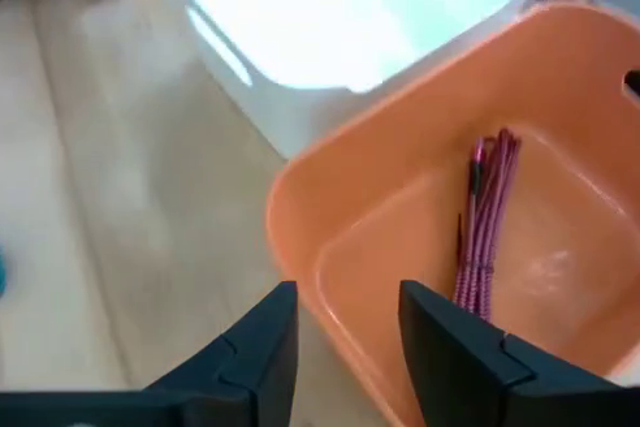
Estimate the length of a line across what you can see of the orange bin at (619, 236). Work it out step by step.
Real span ≈ 14.3 cm
Opposite edges: (434, 70), (622, 362)
Span in pixels = sqrt((622 - 434)^2 + (362 - 70)^2) = 347 px
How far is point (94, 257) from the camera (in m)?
0.234
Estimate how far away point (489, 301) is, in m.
0.215
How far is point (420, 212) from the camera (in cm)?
24.2
